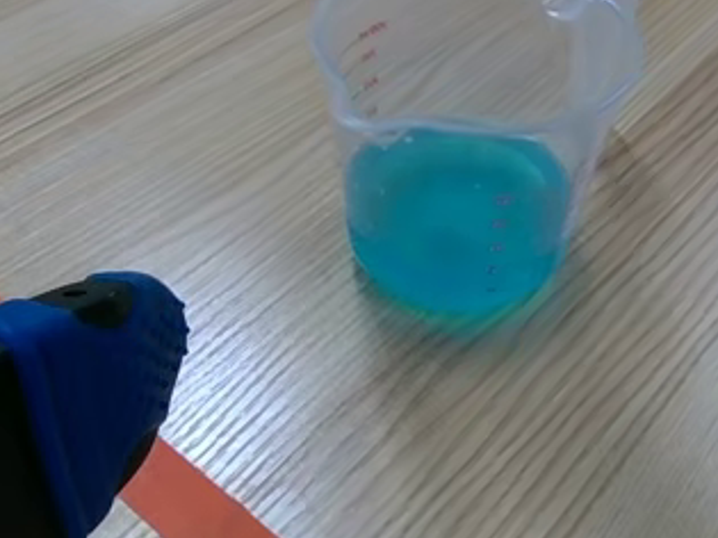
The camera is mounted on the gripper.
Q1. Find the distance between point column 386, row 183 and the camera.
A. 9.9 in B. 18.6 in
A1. A.

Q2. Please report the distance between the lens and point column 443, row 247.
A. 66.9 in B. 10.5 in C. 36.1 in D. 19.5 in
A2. B.

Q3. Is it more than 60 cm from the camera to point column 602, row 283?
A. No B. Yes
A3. A.

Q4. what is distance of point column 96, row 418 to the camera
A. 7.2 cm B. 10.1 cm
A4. B.

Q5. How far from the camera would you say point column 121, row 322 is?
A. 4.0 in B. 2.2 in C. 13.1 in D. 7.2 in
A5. A.

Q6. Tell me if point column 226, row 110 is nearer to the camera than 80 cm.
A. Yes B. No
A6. A.

